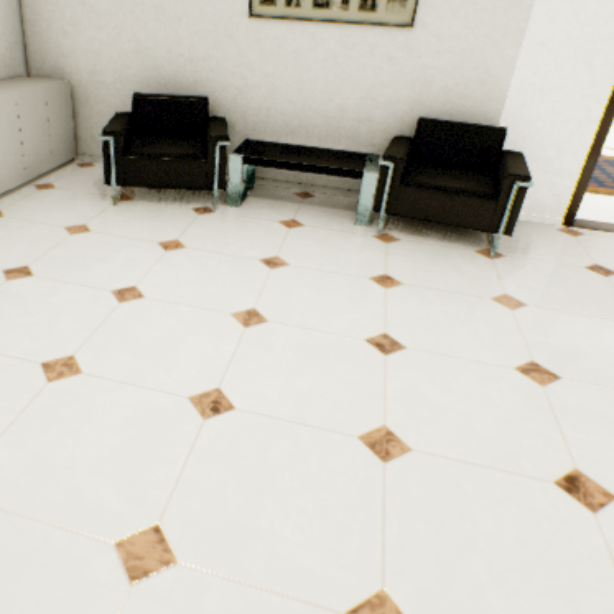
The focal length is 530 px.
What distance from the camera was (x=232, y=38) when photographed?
444 cm

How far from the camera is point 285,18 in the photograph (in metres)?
4.30

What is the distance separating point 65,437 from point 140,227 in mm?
2166

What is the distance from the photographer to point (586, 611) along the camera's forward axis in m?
1.84

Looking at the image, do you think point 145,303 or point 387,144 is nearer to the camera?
point 145,303

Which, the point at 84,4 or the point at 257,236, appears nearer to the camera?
the point at 257,236

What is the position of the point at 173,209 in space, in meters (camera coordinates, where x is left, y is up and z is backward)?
(1.13, 0.82, -4.25)

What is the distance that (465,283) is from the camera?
3.72m

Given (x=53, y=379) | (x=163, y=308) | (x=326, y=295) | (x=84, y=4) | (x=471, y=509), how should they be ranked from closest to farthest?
(x=471, y=509), (x=53, y=379), (x=163, y=308), (x=326, y=295), (x=84, y=4)

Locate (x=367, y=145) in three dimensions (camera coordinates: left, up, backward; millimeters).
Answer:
(-510, 1460, -4787)

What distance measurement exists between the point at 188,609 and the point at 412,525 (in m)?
0.83

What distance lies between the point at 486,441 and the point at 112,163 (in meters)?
3.27

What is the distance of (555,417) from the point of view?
2.64 meters

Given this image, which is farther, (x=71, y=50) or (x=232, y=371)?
(x=71, y=50)

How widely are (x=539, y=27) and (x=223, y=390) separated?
3751 millimetres

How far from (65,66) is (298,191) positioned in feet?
8.51

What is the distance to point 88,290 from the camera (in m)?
3.00

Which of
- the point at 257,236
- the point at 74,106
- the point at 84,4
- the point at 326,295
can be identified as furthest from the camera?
the point at 74,106

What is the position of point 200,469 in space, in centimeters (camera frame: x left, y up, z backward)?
(42, -62, -202)

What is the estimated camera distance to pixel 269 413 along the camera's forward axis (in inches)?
92.5

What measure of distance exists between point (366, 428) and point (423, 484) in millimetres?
324

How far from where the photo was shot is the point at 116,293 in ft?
9.87

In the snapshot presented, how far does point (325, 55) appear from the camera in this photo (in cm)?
444
